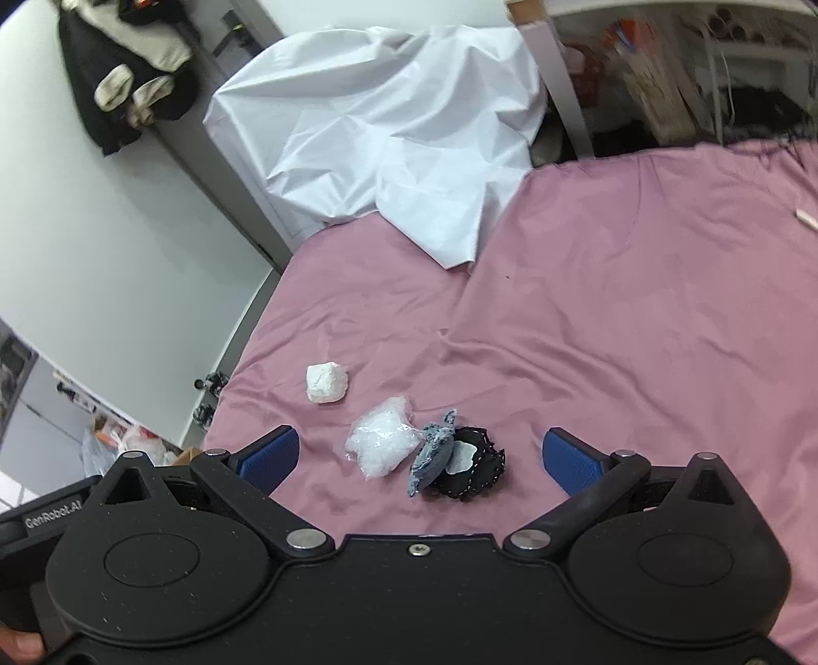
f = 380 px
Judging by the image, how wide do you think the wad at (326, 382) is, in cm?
about 4.7 cm
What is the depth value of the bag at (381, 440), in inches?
about 11.8 in
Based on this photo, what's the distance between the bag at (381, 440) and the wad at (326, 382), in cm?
about 11.6 cm
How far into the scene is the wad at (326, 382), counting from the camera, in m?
about 0.387 m
